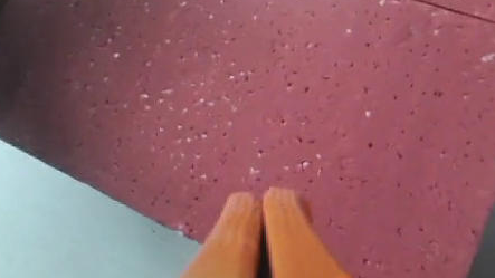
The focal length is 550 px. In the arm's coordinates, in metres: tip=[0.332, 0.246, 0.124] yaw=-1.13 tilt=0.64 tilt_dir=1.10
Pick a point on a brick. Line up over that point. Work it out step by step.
Brick: at (181, 70)
Going straight down, the gripper lands at: (356, 208)
Gap right in the image ~ -0.071 m
Gap up in the image ~ 0.051 m
Image right, in the arm's axes = (cos(yaw), sin(yaw)) = (cos(-1.13), sin(-1.13)) = (0.427, -0.904)
Image up, in the arm's axes = (-sin(yaw), cos(yaw)) = (0.904, 0.427)
Move = gap right * image right + gap up * image up = -0.071 * (0.427, -0.904) + 0.051 * (0.904, 0.427) = (0.016, 0.086) m
Goal = tip + move = (0.332, 0.246) + (0.016, 0.086) = (0.348, 0.332) m
Length of the move = sqrt(0.016**2 + 0.086**2) = 0.087 m
Lined up before the move (within 0.02 m)? 0.087 >= 0.02, so no
